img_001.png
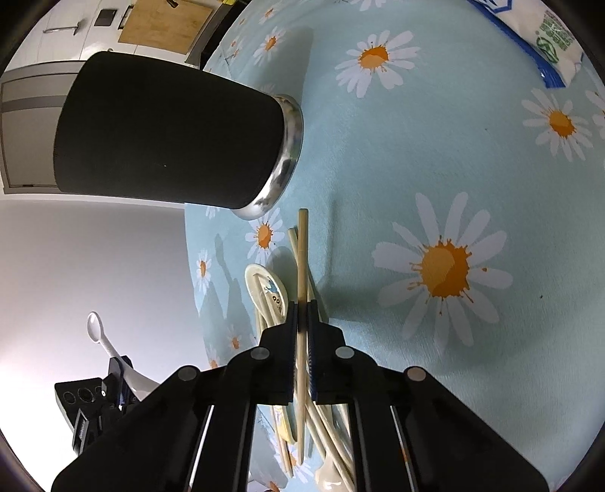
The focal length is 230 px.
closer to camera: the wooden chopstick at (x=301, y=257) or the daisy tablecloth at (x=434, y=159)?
the daisy tablecloth
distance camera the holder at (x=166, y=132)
103mm
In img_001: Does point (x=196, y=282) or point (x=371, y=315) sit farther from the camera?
point (x=196, y=282)
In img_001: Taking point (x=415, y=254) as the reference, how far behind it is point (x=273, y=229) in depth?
78mm
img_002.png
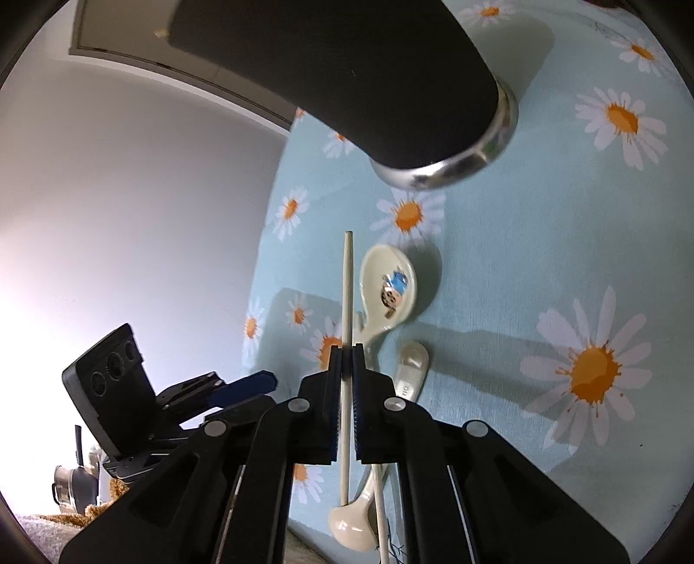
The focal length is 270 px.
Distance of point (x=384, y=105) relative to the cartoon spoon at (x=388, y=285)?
97mm
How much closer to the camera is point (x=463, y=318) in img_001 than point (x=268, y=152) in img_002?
1359mm
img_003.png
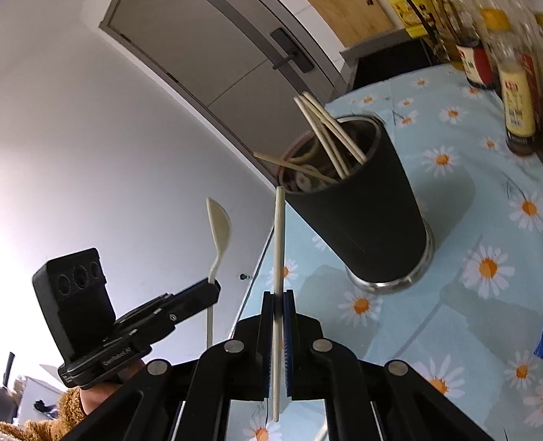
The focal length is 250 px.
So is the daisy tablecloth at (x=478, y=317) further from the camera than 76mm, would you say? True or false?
true
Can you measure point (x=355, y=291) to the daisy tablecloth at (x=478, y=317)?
154mm
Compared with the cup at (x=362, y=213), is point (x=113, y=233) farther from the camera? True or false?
true
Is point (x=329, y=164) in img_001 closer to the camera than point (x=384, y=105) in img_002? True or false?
false
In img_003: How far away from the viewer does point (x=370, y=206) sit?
172mm
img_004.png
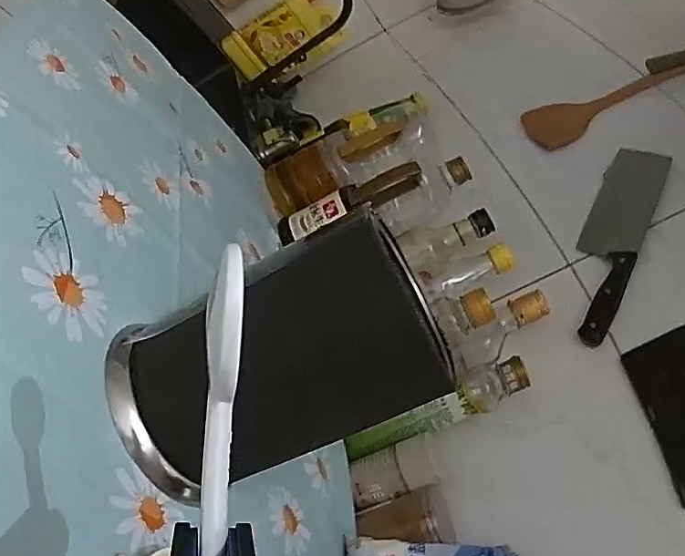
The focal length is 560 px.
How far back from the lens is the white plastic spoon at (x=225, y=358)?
117mm
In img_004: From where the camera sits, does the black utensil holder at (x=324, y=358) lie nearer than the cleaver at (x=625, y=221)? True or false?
true
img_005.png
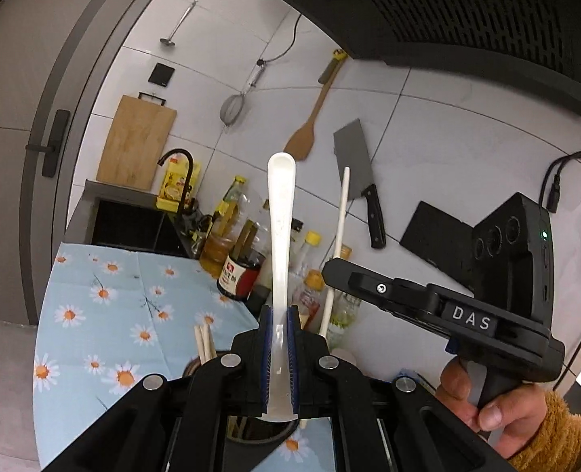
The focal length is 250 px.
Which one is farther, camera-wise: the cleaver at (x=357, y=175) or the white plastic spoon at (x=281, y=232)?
the cleaver
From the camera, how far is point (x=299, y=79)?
717mm
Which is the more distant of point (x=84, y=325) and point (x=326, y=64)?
point (x=326, y=64)
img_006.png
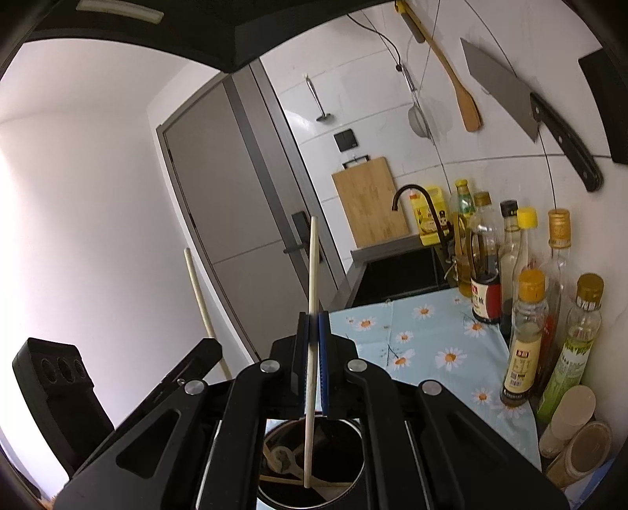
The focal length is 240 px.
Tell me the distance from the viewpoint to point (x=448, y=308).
506mm
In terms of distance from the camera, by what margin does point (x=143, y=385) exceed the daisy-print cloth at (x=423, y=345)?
526mm
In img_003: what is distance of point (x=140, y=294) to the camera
1172mm
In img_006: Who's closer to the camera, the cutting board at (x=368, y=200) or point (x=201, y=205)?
the cutting board at (x=368, y=200)
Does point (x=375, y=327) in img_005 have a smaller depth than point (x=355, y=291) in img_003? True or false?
false
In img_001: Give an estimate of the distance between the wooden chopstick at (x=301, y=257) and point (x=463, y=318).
88mm
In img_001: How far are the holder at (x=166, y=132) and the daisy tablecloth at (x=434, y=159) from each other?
140mm
